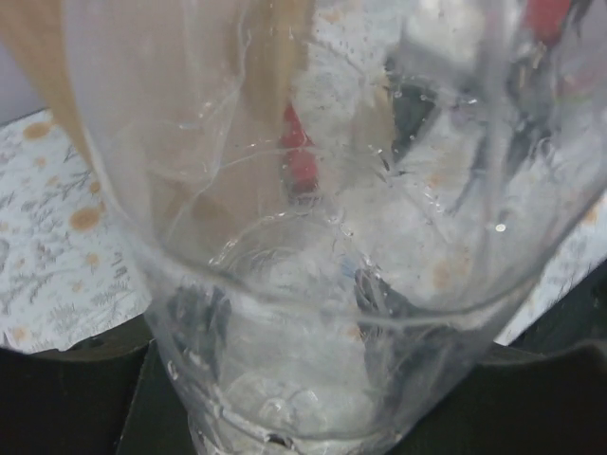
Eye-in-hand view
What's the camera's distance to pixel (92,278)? 0.479m
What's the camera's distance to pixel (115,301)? 0.465m
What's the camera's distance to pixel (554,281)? 0.507m
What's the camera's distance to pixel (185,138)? 0.440m
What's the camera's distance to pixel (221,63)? 0.422m
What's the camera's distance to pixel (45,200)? 0.532m
